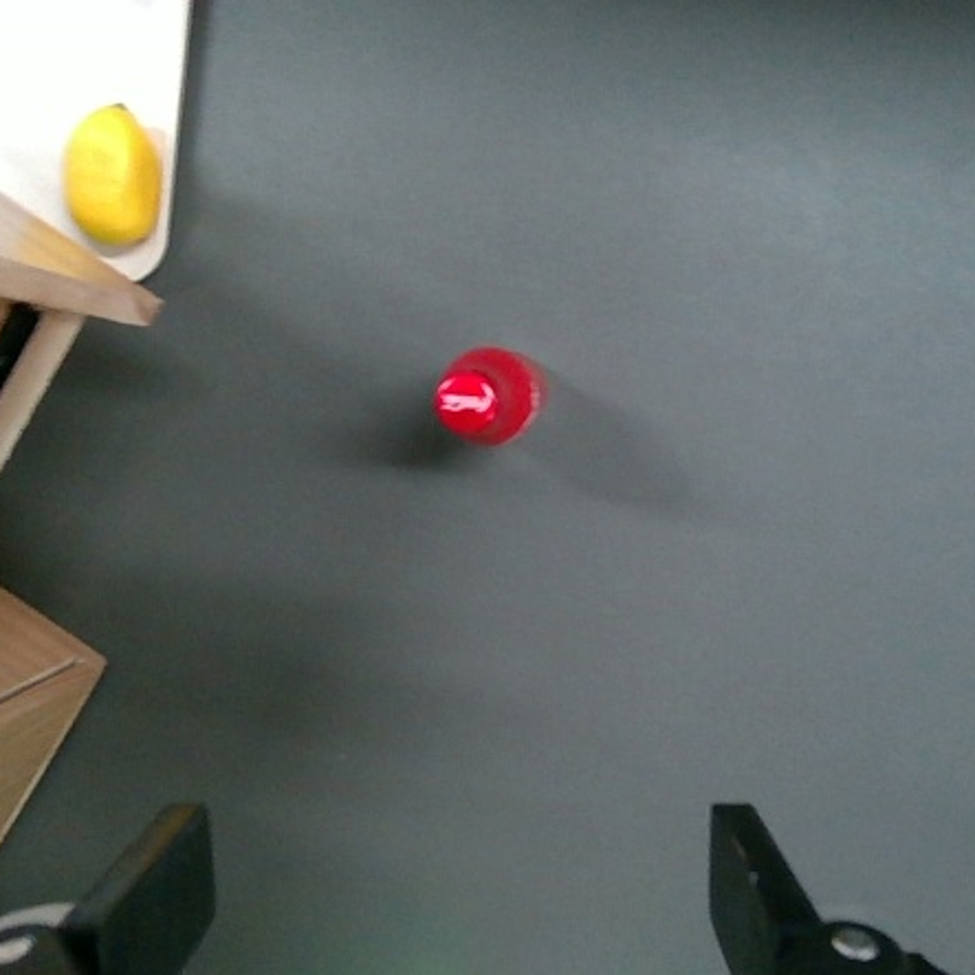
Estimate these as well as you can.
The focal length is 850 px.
The lemon — real length? (Unit: centimeters) Round it.
Answer:
It's about 8 centimetres long.
Range to the lemon? (Unit: centimeters) Round it.
Answer:
I'd estimate 51 centimetres.
Edge to edge, how wide is the lemon? (Unit: centimeters) Round it.
Answer:
The lemon: about 6 centimetres.
Tell me how far into the scene the small red bottle sits, measured from the camera. (Unit: centimeters) Round it.
Answer:
Depth: 37 centimetres.
